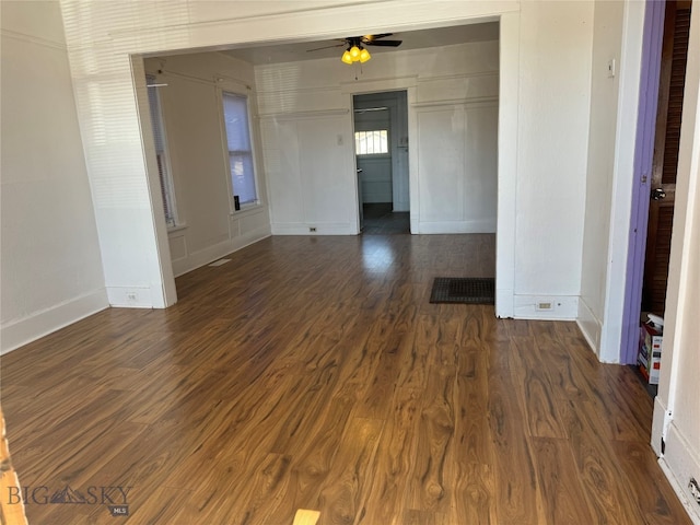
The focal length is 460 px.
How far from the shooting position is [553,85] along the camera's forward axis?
3.14 metres

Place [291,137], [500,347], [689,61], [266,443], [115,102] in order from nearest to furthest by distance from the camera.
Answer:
[689,61], [266,443], [500,347], [115,102], [291,137]

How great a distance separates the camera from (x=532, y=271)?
11.3 ft

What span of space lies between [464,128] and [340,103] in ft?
6.40

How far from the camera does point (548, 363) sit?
280 cm

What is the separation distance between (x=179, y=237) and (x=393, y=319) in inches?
120

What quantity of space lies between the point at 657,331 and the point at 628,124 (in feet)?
3.70

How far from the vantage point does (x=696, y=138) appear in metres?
1.65

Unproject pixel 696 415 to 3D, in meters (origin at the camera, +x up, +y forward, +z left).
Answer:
(-0.55, 1.65, -1.25)

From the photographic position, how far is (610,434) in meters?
2.08

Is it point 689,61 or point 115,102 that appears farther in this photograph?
point 115,102

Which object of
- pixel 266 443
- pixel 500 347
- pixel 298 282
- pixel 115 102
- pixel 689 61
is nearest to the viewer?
pixel 689 61

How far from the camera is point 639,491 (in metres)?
1.74

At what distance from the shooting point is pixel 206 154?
235 inches

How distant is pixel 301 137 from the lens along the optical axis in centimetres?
745

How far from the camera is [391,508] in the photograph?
173cm

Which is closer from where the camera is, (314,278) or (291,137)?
(314,278)

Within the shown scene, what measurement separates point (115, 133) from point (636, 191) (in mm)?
3921

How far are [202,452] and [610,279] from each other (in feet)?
7.83

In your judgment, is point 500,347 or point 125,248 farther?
point 125,248

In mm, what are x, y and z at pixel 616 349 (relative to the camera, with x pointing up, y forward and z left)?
(-518, 2725, -1585)

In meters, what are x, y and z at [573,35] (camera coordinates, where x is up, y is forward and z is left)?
(1.51, 3.05, -1.49)

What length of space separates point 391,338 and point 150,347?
177 centimetres
